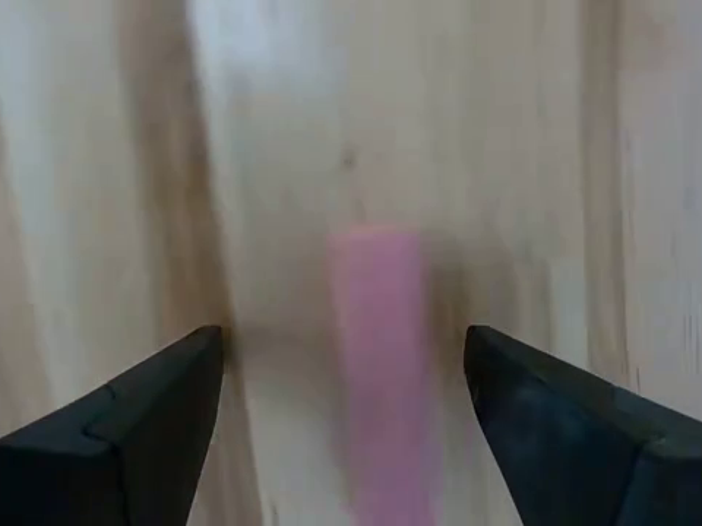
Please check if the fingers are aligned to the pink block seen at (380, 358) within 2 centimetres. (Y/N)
Y
